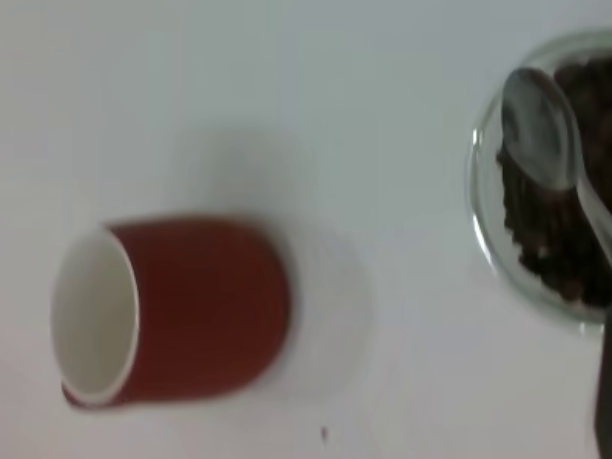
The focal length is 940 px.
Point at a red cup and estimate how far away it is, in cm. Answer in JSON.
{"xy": [170, 308], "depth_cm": 40.2}
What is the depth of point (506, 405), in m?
0.368
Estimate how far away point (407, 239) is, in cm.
41.1
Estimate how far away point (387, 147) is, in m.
0.424
